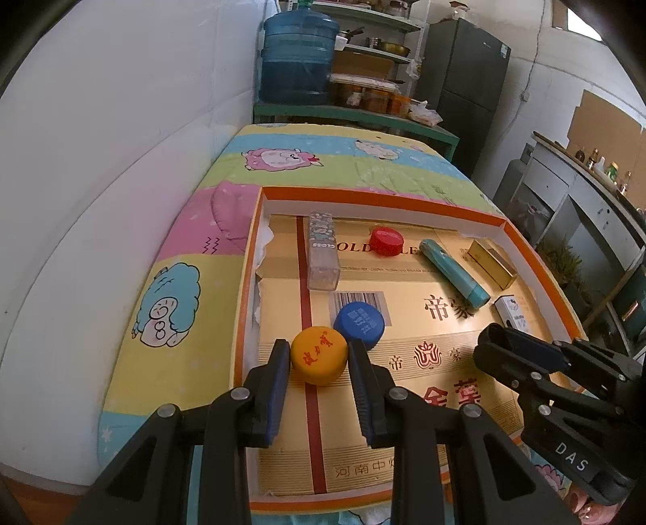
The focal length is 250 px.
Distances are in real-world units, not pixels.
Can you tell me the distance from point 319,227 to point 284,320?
3.14 inches

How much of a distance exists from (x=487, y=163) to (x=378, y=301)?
2379mm

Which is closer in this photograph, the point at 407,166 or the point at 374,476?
the point at 374,476

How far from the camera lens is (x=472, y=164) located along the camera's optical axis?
5.735 ft

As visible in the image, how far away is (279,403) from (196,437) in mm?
35

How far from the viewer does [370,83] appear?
70.0 cm

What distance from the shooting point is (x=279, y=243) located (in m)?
0.20

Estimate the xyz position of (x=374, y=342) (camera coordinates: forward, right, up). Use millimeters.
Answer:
(140, 32, -35)

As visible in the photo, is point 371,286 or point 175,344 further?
point 371,286

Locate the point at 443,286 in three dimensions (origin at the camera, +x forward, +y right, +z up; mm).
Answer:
(190, 104, -4)

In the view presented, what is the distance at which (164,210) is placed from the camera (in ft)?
0.69

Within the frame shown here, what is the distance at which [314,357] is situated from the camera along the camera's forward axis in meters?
0.12

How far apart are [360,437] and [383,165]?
0.39 metres

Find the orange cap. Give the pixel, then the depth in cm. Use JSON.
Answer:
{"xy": [319, 360], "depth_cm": 11.8}

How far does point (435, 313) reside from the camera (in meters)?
0.17

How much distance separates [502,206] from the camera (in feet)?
4.27

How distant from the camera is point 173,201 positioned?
0.746ft

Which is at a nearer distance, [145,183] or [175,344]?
[175,344]
